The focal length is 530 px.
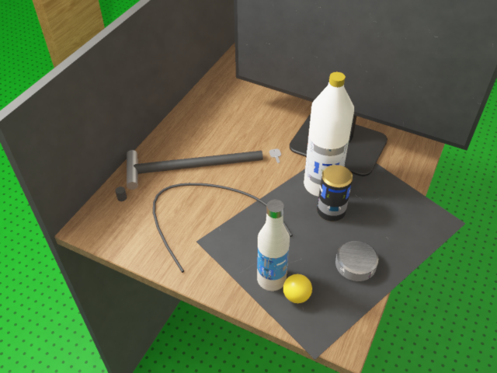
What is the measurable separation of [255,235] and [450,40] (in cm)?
56.7

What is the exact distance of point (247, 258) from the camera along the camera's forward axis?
1.144 metres

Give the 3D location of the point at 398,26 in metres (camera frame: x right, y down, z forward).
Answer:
(0.305, -0.324, 1.087)

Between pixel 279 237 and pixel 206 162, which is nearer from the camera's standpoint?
pixel 279 237

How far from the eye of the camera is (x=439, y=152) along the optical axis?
4.473 ft

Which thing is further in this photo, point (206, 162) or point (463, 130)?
point (206, 162)

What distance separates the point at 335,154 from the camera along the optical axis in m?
1.161

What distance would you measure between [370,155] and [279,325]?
524 mm

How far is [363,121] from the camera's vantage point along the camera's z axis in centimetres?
144.7

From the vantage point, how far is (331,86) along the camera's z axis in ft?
3.506

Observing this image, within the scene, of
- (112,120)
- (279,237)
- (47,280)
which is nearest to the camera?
(279,237)

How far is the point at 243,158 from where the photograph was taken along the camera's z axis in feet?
4.346

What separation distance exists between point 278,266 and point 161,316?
1.007 metres

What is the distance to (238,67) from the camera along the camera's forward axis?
4.494 ft

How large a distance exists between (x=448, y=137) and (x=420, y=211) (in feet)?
0.589

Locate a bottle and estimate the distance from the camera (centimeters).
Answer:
(272,249), 98.6 centimeters

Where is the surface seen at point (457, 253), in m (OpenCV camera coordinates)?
(0.849, 0.273, 2.177)

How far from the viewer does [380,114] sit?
1.253m
